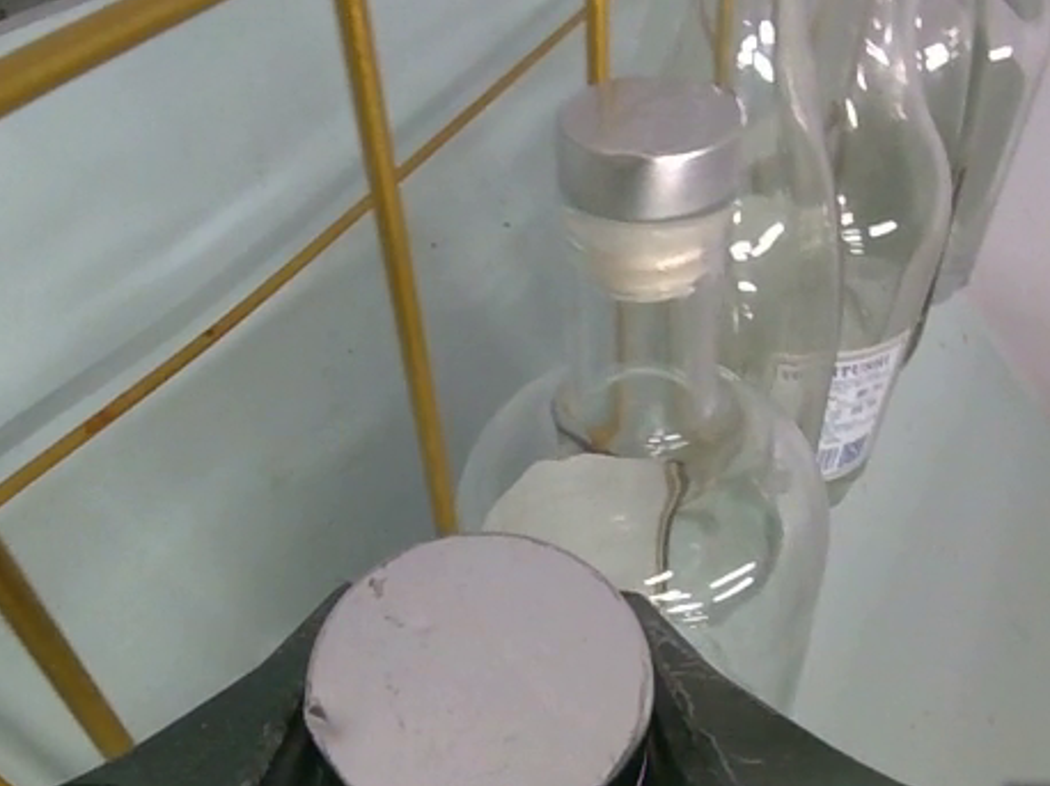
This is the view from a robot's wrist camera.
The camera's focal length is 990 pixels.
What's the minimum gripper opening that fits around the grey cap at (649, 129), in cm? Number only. 3.1
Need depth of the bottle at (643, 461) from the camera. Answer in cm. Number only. 21.7
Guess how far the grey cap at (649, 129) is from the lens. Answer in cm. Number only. 16.9
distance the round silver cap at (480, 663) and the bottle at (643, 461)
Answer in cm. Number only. 12.3
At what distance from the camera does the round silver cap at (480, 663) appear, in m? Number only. 0.101
